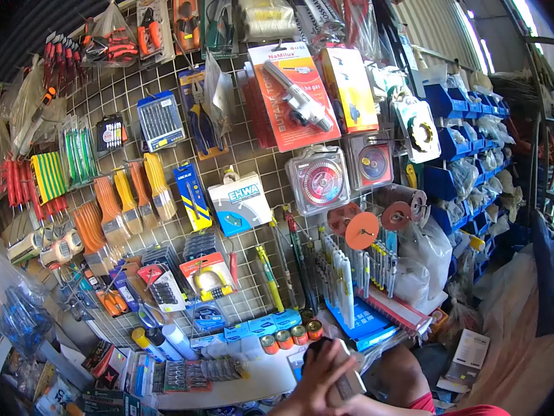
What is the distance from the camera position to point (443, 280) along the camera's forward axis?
609 mm

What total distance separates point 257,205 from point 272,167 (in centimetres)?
12.1

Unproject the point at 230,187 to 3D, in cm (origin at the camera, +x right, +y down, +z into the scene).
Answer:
(-11.7, -5.1, 52.7)

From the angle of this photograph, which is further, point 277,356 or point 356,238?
point 277,356

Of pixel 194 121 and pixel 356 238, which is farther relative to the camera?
pixel 356 238

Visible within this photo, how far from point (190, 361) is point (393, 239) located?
86.0 cm

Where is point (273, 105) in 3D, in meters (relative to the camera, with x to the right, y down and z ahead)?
(-0.007, -0.187, 0.360)

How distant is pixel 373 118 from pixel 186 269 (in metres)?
0.55

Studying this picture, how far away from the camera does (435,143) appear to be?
448 millimetres

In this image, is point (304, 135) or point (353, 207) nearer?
point (304, 135)

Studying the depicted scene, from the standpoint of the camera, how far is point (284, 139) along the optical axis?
37.7cm

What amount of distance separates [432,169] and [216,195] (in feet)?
2.43

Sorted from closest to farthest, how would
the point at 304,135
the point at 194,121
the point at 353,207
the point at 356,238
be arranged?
the point at 304,135 < the point at 194,121 < the point at 356,238 < the point at 353,207

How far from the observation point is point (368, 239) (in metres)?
0.55

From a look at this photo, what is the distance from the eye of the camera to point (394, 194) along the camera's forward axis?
59.8cm

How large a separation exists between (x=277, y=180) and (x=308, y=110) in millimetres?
289

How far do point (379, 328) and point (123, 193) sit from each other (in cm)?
87.0

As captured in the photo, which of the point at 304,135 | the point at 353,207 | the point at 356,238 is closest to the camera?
the point at 304,135

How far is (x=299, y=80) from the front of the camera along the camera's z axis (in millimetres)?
357

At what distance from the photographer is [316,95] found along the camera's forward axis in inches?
14.26

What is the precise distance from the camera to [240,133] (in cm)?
59.6

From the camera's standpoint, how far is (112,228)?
0.42 metres

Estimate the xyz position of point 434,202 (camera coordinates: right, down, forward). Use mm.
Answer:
(607, -23, 658)
